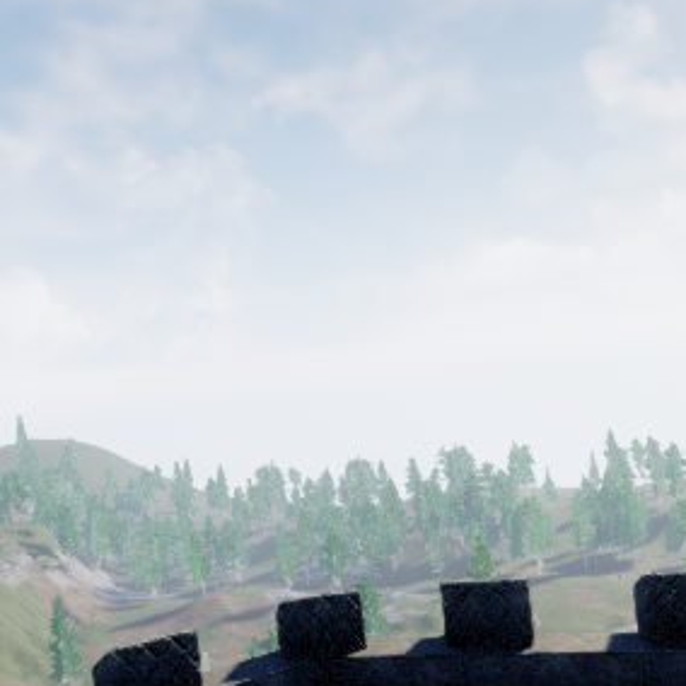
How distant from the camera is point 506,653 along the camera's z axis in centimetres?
1160

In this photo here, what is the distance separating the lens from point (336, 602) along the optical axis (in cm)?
1239

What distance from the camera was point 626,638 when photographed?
11754mm

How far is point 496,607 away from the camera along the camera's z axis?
470 inches

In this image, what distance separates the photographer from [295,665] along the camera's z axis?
39.0 ft

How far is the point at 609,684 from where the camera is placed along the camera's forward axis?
36.8 ft

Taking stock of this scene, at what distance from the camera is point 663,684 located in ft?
36.3
